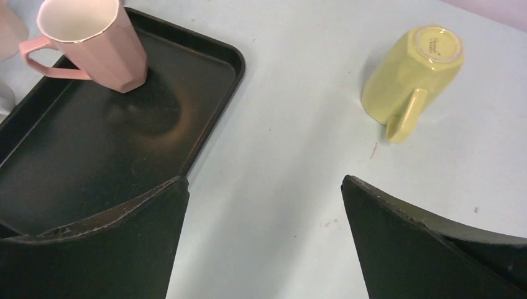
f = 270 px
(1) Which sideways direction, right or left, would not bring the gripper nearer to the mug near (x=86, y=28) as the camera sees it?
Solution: Right
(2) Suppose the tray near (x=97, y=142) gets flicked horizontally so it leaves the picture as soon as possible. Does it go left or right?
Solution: Left
